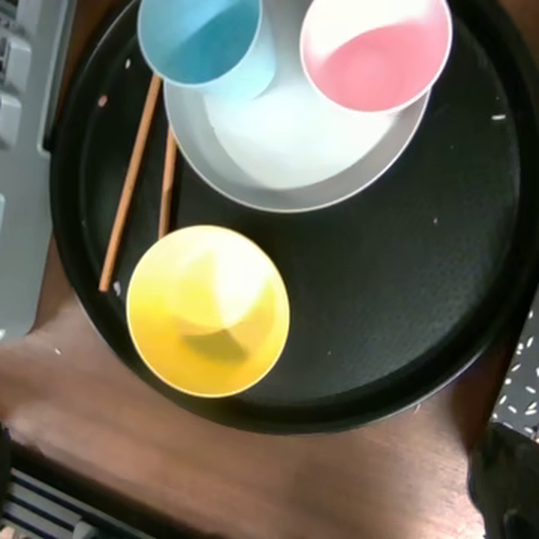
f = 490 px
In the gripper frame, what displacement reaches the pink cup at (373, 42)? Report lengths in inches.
right: 2.9 inches / up: 2.9 inches / forward: 8.9 inches
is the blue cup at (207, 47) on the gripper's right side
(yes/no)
no
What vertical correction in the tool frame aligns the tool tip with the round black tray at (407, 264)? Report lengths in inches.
down: 2.8 inches
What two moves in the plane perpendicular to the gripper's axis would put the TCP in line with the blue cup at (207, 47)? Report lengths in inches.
left: 0.8 inches / up: 2.8 inches
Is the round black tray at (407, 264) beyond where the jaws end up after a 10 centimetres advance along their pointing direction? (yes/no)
yes
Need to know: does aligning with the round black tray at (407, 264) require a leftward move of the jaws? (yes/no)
no
